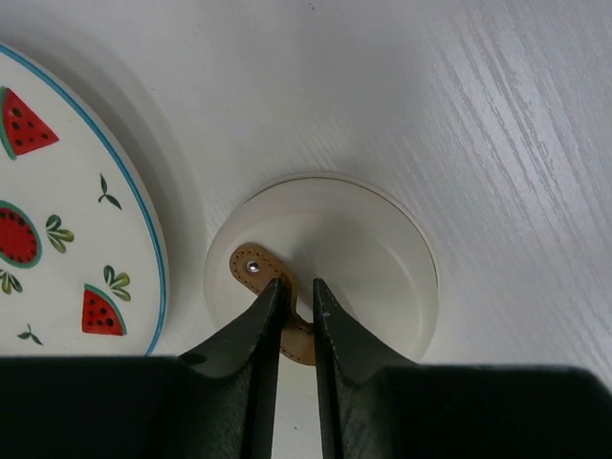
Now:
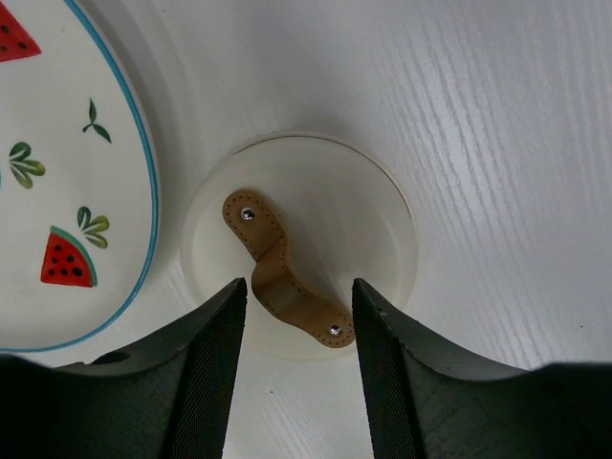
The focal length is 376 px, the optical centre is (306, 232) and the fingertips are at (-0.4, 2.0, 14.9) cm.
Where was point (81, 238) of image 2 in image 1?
[109, 293]
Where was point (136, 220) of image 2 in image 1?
[150, 275]
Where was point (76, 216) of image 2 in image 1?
[103, 274]
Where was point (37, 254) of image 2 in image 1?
[77, 308]
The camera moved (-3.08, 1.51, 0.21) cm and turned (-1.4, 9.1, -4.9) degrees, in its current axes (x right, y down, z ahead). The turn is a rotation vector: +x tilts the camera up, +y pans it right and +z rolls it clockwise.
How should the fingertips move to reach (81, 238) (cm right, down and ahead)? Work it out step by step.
In image 1: (109, 293)
Lens distortion: small
Without the rotation = (109, 293) rotated by (1.4, -9.1, 4.9) degrees = (21, 268)
Parallax in x = 21 - 81 = -60 px
Pixels from centre = 21 - 306 = -285 px
Depth = (focal length × move right - pixels from centre × move ahead) / parallax = (376 × (-3.08) - (-285) × 0.21) / (-60) = (-1158.08 - (-59.85)) / (-60) = -1098.23 / (-60) = 18.3 cm
Right of the camera = (x - centre x) × depth / focal length = (81 - 306) × 18.3 / 376 = -11.0 cm
Down from the camera = (y - centre y) × depth / focal length = (238 - 232) × 18.3 / 376 = 0.3 cm
From the fingertips = (right, down, depth) - fingertips = (-11.0, 0.3, 18.3) - (-0.4, 2.0, 14.9) = (-10.6, -1.7, 3.4) cm
If I closed now, would that point be between the fingertips? no
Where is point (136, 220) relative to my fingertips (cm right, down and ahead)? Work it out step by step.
In image 1: (150, 275)
Lens distortion: small
Without the rotation = (150, 275) rotated by (1.4, -9.1, 4.9) degrees = (72, 252)
Parallax in x = 72 - 136 = -64 px
Pixels from centre = 72 - 306 = -234 px
Depth = (focal length × move right - pixels from centre × move ahead) / parallax = (376 × (-3.08) - (-234) × 0.21) / (-64) = (-1158.08 - (-49.14)) / (-64) = -1108.94 / (-64) = 17.3 cm
Right of the camera = (x - centre x) × depth / focal length = (136 - 306) × 17.3 / 376 = -7.8 cm
Down from the camera = (y - centre y) × depth / focal length = (220 - 232) × 17.3 / 376 = -0.6 cm
From the fingertips = (right, down, depth) - fingertips = (-7.8, -0.6, 17.3) - (-0.4, 2.0, 14.9) = (-7.4, -2.6, 2.4) cm
If I closed now, would that point be between the fingertips? no
